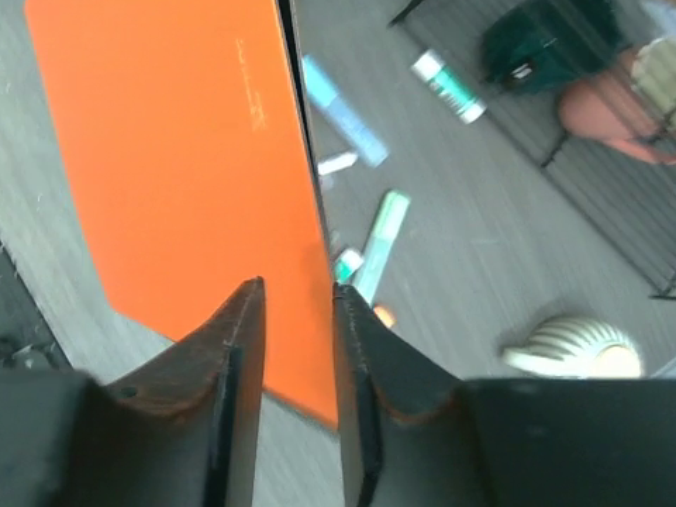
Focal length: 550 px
> What's the range from the camera to the point at (180, 72)? Reply in plain English.
From where the picture was taken, the point at (180, 72) is about 8.0 inches away.
> how far is it the point at (120, 72) to the point at (257, 169)
Reply in plain English.
The straight-line distance between the point at (120, 72) and the point at (257, 169) is 4.7 inches.
> For this image, is the point at (120, 72) less than 7.6 inches away from the camera?
Nope.
> Next, the distance between the point at (451, 185) and the point at (331, 197). Reply in plain English.
distance from the point at (451, 185) to the point at (331, 197) is roughly 5.0 inches
> Where along the depth axis is the point at (451, 185), counting from the camera? Reply in plain English.
The point at (451, 185) sits 21.6 inches from the camera.
> What is the distance between the camera and the point at (257, 169)? Reply in plain English.
The point at (257, 169) appears at a camera distance of 7.0 inches.
> The point at (331, 197) is it farther from camera than the point at (61, 233)?
Yep.
